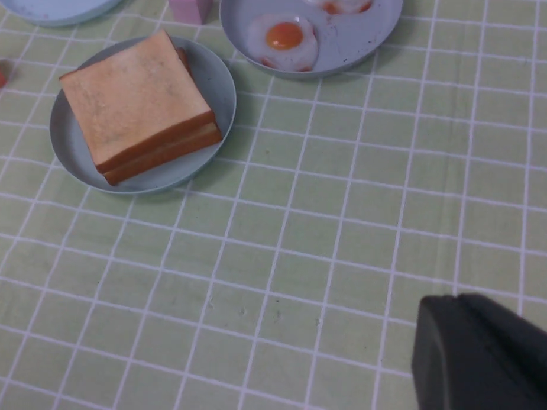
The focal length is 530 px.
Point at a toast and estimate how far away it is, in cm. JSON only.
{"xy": [137, 103], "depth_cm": 49.8}
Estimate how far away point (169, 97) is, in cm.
49.5
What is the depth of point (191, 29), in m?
0.591
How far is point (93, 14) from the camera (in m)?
0.609
